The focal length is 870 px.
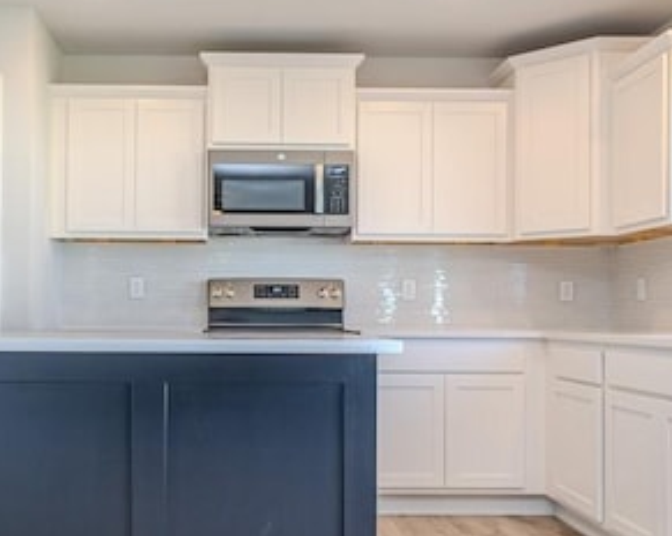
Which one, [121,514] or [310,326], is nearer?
[121,514]

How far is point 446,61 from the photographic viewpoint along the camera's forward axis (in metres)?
4.98

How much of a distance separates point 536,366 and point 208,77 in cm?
223

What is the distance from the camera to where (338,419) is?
229 cm

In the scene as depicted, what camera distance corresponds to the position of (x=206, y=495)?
2284 mm

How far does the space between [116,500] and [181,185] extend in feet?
8.33

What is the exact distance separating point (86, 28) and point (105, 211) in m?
0.93

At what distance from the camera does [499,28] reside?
14.5 feet

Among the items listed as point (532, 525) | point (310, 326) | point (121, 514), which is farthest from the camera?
point (310, 326)

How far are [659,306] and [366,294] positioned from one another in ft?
5.15

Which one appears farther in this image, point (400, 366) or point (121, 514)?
point (400, 366)

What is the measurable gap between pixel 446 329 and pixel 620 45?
65.5 inches

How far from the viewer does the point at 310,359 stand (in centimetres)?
229

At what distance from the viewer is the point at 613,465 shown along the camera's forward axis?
3.35 metres

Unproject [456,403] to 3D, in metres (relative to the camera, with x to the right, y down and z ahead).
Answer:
(0.59, 0.67, 4.22)

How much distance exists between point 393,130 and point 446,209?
500mm

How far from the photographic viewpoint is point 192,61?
5020 mm

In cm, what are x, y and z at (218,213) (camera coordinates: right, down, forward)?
(-58, -27, 446)

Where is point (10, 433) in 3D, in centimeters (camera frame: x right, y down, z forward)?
(-84, 43, 231)

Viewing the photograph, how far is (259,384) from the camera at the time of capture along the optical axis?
230cm

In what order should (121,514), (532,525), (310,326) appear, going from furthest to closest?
(310,326) > (532,525) > (121,514)

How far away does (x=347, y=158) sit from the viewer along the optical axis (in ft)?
14.7
